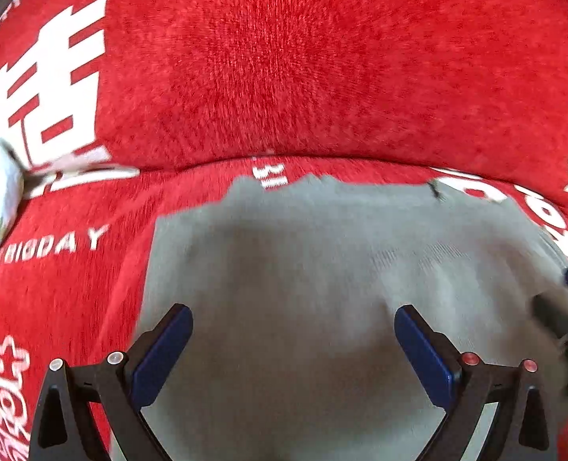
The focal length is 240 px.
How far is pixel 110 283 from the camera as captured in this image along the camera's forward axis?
168mm

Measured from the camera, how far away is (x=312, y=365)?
11.6cm

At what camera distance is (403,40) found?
139 millimetres

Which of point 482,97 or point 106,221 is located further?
point 106,221

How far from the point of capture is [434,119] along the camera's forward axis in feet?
0.62

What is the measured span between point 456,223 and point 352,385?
163mm

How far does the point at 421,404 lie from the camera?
93 millimetres

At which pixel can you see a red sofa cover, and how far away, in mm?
(274, 63), 168 mm

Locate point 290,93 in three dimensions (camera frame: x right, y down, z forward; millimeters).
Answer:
(5, -119, 189)

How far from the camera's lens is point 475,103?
0.535 feet

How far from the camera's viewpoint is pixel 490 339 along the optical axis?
109mm

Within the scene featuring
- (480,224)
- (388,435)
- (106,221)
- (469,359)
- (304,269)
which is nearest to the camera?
(469,359)

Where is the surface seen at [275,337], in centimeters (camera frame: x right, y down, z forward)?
(-0.5, 6.0, 12.7)

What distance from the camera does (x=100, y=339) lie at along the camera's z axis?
0.13 meters

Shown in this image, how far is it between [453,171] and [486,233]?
11.1 cm

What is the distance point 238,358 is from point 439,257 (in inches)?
6.08

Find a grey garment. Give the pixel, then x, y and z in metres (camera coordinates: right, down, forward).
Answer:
(291, 266), at (0.005, 0.023, 0.155)

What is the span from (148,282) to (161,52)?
7.87 inches

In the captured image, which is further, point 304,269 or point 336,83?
point 336,83
